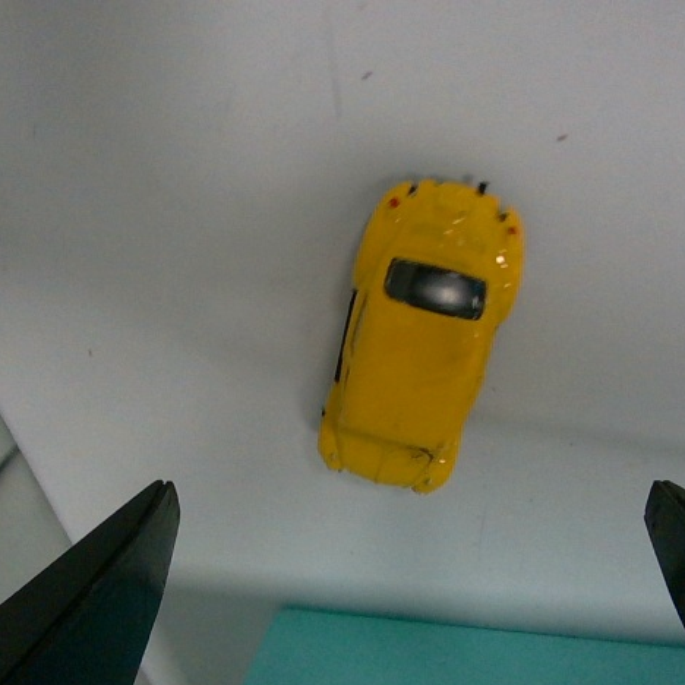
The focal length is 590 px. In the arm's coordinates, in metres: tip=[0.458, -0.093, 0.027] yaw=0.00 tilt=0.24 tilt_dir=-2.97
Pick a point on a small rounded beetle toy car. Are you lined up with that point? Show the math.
Small rounded beetle toy car: at (439, 259)
Spot straight below the gripper: (437, 322)
Offset right in the image ≈ -0.002 m
Offset up in the image ≈ 0.013 m
Image right, in the arm's axes = (cos(yaw), sin(yaw)) = (cos(0.00), sin(0.00)) = (1.000, 0.000)
Image up, in the arm's axes = (-sin(yaw), cos(yaw)) = (0.000, 1.000)
Move = offset right × image right + offset up × image up = -0.002 × (1.000, 0.000) + 0.013 × (0.000, 1.000) = (-0.002, 0.013) m
New position = tip + move = (0.458, -0.093) + (-0.002, 0.013) = (0.456, -0.080) m
Distance to move = √((-0.002)² + 0.013²) = 0.013 m
Lined up (within 0.02 m)? 0.013 < 0.02, so yes
